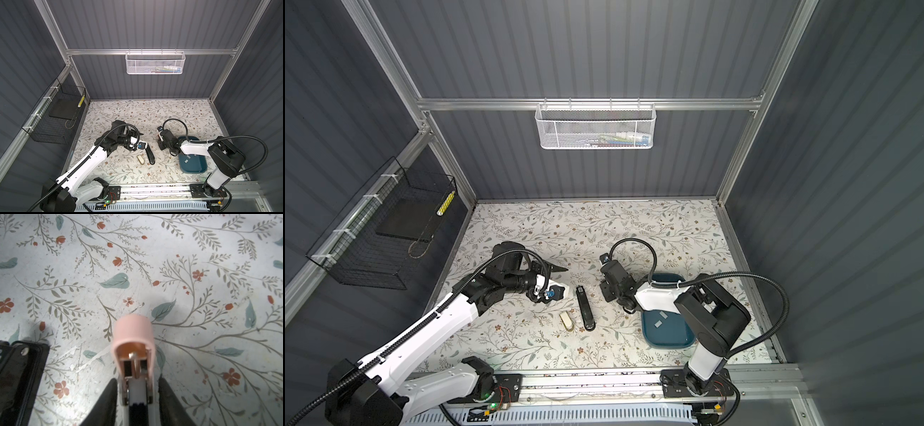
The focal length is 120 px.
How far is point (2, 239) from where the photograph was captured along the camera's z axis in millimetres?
140

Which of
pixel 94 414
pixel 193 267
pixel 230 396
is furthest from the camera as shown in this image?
pixel 193 267

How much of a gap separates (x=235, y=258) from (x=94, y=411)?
20.1cm

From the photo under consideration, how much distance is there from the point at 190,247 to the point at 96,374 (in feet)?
0.572

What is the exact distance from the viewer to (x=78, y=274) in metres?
0.135

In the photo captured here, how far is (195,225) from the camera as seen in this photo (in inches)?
6.19

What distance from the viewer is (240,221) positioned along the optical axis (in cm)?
16.1

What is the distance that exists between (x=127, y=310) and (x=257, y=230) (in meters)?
0.199

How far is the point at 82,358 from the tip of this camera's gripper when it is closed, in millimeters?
60

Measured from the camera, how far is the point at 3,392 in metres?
0.084

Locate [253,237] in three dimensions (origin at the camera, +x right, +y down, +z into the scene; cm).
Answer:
(14.6, -10.1, 15.7)

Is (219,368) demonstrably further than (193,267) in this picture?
No

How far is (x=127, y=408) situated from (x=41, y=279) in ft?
0.509

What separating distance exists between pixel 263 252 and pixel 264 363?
0.417 feet

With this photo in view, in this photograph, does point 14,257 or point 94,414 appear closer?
point 94,414

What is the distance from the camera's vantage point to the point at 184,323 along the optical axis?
0.129 m

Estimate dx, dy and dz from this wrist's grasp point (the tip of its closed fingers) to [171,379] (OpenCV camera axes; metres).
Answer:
(0.032, 0.005, 0.021)

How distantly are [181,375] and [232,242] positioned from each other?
16.8cm

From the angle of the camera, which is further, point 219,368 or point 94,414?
point 219,368

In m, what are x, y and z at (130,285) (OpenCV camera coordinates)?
(-0.013, -0.037, 0.135)

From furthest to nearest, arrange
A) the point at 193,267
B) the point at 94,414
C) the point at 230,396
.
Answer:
the point at 193,267 → the point at 230,396 → the point at 94,414

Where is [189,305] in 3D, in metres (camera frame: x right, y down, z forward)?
(0.053, -0.016, 0.133)

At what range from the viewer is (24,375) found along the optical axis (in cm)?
10.0

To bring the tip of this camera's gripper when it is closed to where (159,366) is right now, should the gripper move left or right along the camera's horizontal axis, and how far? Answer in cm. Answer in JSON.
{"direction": "right", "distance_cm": 2.1}

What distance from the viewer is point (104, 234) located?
0.486 feet

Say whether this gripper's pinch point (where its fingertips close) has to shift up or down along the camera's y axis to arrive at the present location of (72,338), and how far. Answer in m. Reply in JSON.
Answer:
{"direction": "up", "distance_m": 0.031}

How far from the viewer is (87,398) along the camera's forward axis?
0.361 ft
